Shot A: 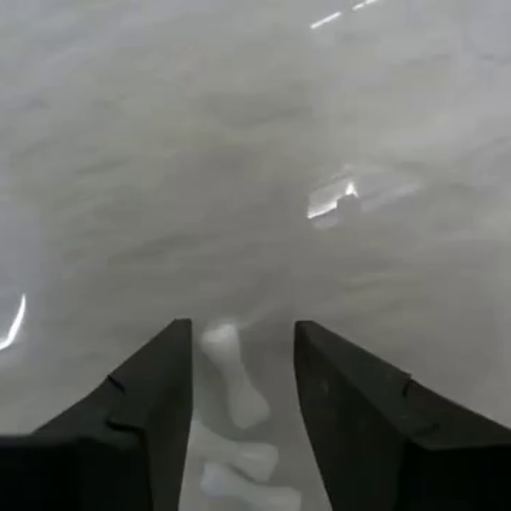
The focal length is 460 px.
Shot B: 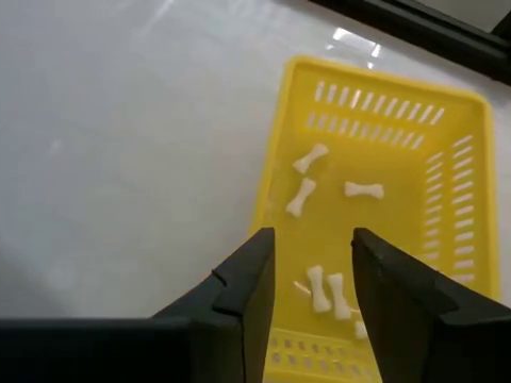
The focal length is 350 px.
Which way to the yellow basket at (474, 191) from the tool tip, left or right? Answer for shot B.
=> Right
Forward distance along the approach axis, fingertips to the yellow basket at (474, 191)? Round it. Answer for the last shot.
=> 3in
